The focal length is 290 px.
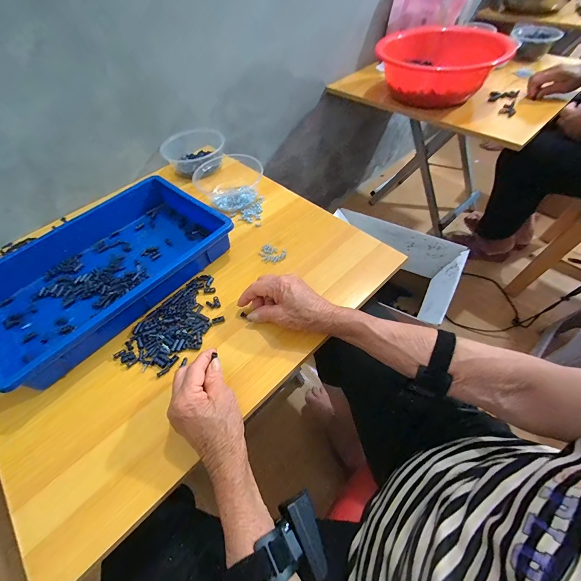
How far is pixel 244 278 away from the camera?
1.600 ft

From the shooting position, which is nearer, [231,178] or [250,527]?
[250,527]

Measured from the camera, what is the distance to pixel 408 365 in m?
0.347

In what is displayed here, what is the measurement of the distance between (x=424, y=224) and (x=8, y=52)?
50.28 inches

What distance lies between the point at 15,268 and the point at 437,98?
102.2 centimetres

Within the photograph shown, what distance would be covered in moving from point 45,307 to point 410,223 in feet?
4.131

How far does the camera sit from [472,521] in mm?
233

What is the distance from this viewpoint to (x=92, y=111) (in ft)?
1.945

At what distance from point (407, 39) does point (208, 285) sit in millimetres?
915

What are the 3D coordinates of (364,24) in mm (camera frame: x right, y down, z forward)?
(248, -893, 976)

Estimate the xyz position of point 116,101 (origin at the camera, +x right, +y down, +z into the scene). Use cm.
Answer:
(-36.5, -39.7, 61.0)

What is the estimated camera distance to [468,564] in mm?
215

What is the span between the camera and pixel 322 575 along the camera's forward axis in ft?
0.925

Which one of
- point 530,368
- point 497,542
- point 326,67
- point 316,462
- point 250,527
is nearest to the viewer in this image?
point 497,542

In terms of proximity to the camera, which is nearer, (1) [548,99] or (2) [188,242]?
(2) [188,242]

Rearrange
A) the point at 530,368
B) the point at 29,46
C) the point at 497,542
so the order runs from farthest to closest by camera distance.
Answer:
the point at 29,46 > the point at 530,368 > the point at 497,542

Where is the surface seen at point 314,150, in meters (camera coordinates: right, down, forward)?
(0.093, -0.538, 1.119)

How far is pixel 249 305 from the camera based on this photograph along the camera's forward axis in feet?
1.457

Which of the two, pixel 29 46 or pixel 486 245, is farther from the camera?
pixel 486 245

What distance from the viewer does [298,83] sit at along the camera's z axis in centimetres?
100.8

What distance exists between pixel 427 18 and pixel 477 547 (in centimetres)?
128.7

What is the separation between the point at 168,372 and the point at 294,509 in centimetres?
22.6

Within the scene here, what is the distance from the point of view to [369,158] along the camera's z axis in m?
1.356
